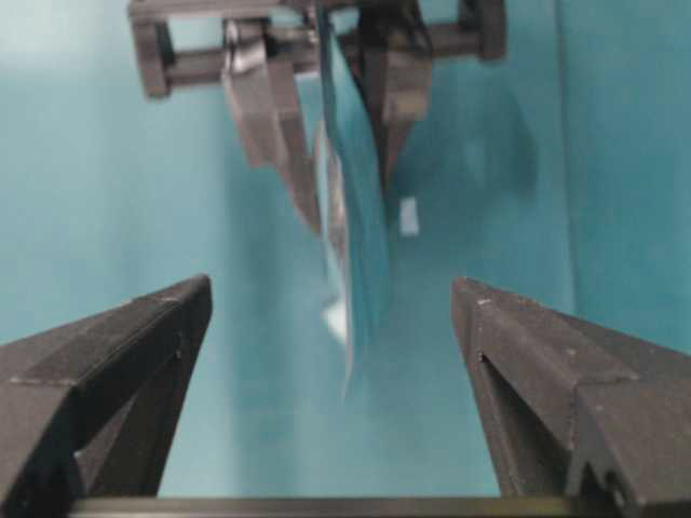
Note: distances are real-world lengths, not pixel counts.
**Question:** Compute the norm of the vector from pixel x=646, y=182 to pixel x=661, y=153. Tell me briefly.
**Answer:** Approximately 18mm.

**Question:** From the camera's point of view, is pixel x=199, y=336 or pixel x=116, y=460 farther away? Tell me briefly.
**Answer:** Pixel x=199, y=336 is farther.

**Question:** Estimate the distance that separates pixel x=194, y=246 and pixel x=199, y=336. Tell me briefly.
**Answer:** Just about 232mm.

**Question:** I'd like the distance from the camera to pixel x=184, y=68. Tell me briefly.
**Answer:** I'd estimate 284mm.

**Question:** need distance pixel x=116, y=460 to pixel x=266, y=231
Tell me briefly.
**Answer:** Straight line: 258mm.

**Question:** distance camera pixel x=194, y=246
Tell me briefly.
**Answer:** Looks like 372mm.

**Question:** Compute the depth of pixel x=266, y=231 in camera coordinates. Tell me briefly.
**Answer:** Estimated at 372mm.

